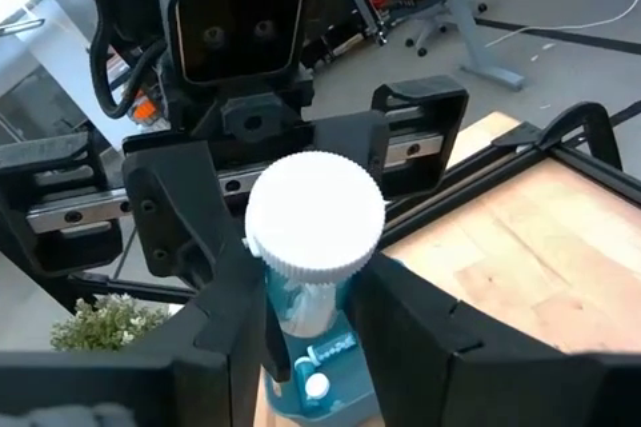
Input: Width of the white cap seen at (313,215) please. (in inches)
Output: 1.0 in
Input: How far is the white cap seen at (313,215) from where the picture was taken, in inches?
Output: 3.2 in
